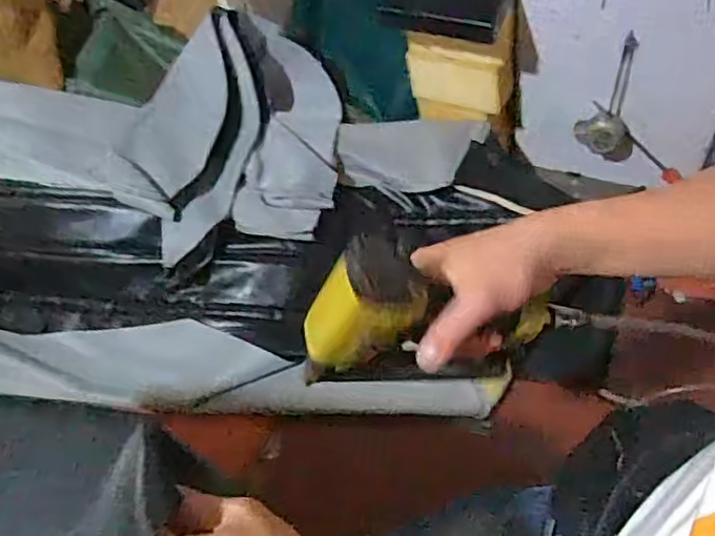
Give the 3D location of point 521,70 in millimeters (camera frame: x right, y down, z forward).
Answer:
(255, -303, 1001)

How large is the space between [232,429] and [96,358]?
239 mm

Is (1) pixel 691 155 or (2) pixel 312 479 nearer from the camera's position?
(2) pixel 312 479

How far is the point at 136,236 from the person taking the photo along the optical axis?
1053 mm

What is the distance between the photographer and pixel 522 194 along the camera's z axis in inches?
42.08

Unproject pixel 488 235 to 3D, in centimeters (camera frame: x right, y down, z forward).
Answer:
(9.4, -2.3, 45.7)

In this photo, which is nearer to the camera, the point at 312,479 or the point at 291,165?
the point at 312,479

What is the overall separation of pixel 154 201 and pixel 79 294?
203 millimetres

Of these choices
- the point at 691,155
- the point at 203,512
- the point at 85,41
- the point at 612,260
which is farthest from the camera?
the point at 85,41

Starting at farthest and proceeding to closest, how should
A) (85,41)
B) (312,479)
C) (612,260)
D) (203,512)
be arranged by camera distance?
(85,41) → (312,479) → (612,260) → (203,512)

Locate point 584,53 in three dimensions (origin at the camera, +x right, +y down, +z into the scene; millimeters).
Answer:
(328, -310, 920)

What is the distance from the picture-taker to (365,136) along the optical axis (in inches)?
43.25

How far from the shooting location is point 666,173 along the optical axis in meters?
1.01

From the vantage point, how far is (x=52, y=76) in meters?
1.08

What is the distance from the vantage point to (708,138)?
957 millimetres

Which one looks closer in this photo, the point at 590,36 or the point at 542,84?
the point at 590,36

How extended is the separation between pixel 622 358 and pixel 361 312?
60.8 centimetres

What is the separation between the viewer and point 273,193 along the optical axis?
1.03 metres

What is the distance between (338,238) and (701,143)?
59.7cm

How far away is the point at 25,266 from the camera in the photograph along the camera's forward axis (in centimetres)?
110.1

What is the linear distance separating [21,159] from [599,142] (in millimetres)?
856

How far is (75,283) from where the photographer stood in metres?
1.09

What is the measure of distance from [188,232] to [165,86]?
0.22 metres
